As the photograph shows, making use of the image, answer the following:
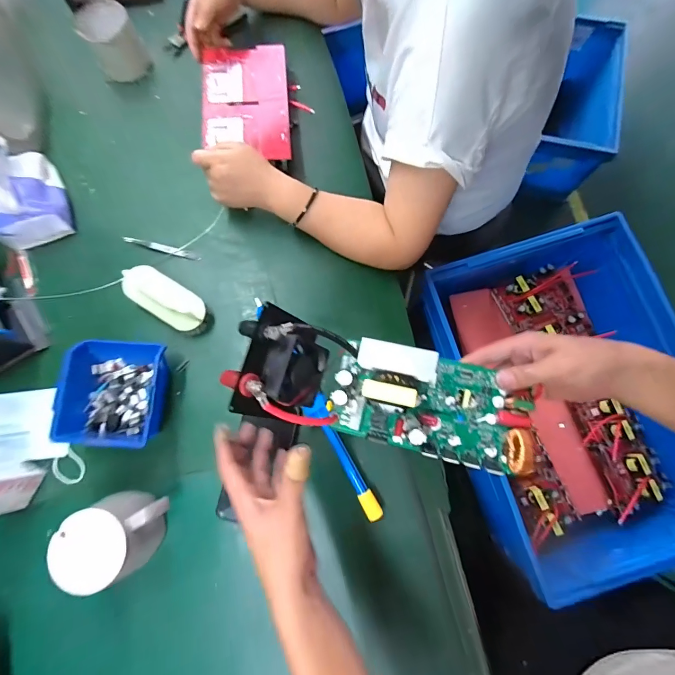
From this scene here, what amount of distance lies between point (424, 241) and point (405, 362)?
0.833 ft

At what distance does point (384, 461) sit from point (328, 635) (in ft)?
0.695

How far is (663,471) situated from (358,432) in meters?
0.651

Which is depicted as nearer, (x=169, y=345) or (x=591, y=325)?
(x=169, y=345)

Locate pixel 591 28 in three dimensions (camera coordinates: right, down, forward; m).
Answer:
(0.961, -1.172, 1.422)

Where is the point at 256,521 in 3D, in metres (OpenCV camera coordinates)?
(-0.071, 0.162, 0.317)

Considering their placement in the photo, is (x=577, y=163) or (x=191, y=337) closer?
(x=191, y=337)

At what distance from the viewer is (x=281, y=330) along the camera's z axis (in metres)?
0.323

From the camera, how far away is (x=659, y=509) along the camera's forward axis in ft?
2.122

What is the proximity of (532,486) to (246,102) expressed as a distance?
2.635ft

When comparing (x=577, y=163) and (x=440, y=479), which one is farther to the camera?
(x=577, y=163)

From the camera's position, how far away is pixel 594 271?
70.5 centimetres

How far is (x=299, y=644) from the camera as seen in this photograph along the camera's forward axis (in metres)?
0.297

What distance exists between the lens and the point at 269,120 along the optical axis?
56.4 cm

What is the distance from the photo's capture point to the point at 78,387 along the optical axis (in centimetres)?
47.0

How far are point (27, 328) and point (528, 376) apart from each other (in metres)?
0.645

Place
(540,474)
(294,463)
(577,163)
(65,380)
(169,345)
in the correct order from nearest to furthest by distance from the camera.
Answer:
(294,463), (65,380), (169,345), (540,474), (577,163)

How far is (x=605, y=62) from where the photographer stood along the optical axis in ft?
4.611

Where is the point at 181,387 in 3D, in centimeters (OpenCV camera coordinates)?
(-22.4, 7.2, 52.2)

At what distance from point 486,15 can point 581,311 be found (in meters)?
0.561

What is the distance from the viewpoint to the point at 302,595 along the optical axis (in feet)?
1.018

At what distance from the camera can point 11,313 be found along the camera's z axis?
0.504 metres

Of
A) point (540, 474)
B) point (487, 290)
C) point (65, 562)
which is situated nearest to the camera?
point (65, 562)
